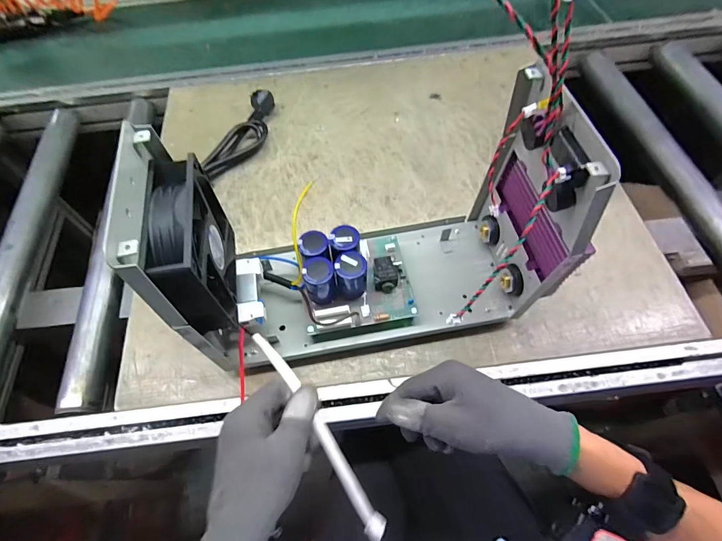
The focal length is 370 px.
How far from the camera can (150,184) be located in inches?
11.77

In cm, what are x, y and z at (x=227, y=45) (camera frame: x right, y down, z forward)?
(-28.5, -47.4, 78.9)

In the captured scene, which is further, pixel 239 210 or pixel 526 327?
pixel 239 210

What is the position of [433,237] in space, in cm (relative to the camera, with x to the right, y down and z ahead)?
(9.5, -4.3, 50.1)

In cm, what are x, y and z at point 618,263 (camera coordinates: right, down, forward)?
(32.7, -0.8, 49.3)

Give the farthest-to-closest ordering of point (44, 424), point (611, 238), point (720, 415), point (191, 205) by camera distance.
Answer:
point (720, 415)
point (611, 238)
point (44, 424)
point (191, 205)

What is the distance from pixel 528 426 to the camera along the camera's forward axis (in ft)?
0.976

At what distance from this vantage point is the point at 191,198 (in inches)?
11.49

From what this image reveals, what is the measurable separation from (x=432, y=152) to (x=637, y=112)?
37.5 cm

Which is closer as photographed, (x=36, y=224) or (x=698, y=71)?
(x=36, y=224)

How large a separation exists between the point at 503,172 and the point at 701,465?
847mm

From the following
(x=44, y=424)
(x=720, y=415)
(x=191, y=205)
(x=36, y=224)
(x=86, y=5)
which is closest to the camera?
(x=191, y=205)

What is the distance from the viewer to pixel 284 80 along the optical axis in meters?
0.711

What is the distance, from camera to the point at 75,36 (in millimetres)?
835

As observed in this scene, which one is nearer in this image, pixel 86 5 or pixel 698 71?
pixel 698 71

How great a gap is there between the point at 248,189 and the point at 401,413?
413 millimetres

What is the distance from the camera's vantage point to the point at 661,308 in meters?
0.465

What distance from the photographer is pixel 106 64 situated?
0.823 metres

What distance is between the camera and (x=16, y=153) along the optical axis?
779 mm

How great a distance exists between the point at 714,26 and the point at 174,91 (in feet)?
3.499

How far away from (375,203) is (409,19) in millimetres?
529

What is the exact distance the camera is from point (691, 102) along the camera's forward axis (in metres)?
0.753

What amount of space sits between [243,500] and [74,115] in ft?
2.655
